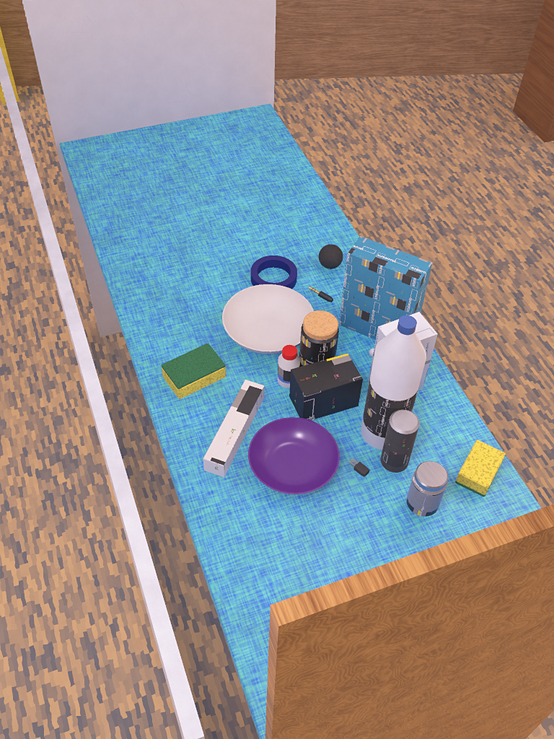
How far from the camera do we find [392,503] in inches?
55.03

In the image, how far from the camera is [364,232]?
10.099 ft

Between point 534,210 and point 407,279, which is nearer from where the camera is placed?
point 407,279

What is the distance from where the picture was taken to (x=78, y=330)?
116.9 centimetres

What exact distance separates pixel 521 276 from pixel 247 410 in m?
1.817

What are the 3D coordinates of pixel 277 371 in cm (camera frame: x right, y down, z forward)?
(0.1, 0.4, 159.1)

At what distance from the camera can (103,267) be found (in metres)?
1.778

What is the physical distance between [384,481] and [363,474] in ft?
0.132

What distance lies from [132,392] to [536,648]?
67.40 inches

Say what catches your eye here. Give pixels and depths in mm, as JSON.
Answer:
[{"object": "bowl", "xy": [265, 317], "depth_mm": 1682}, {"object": "box", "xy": [325, 387], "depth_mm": 1455}]

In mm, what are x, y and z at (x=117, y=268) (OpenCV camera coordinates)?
(-370, -234, 1778)

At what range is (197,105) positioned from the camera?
2.153 meters

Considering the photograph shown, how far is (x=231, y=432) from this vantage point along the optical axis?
56.70 inches

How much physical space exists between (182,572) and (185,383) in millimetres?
824

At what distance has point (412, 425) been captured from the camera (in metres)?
1.345

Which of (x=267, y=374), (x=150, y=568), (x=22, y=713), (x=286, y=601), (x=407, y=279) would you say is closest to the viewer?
(x=286, y=601)

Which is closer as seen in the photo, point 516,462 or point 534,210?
point 516,462

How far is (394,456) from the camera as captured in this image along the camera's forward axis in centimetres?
139.5
